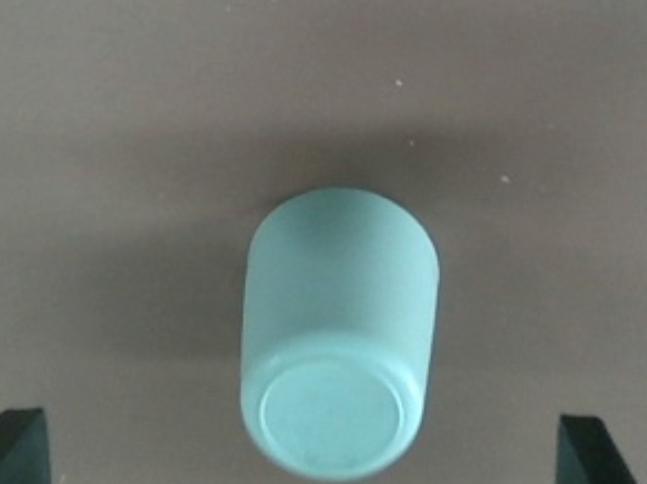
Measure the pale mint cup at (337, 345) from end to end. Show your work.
Physical size ~ 10.1 cm
Edges: (331, 481), (346, 189)
Size in the image = sqrt((346 - 331)**2 + (481 - 189)**2) = 292 px
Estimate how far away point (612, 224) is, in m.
0.329
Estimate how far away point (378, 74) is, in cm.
30.7
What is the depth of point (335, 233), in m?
0.307
